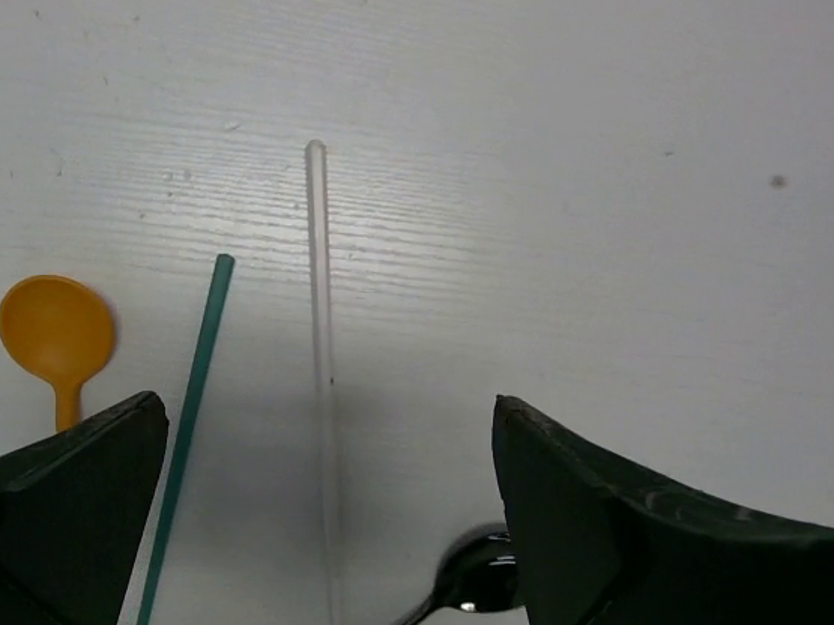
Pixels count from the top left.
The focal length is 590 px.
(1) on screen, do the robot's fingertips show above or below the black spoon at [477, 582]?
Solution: Above
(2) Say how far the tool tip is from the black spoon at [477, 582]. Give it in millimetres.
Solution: 148 mm
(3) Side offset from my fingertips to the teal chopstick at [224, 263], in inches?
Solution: Left 1.8 in
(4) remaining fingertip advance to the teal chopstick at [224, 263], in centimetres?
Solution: 9.2 cm
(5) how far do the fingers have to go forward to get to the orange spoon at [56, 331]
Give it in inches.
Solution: 2.5 in
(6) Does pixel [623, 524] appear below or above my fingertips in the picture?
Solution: Below
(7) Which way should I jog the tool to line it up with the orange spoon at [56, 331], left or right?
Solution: Left
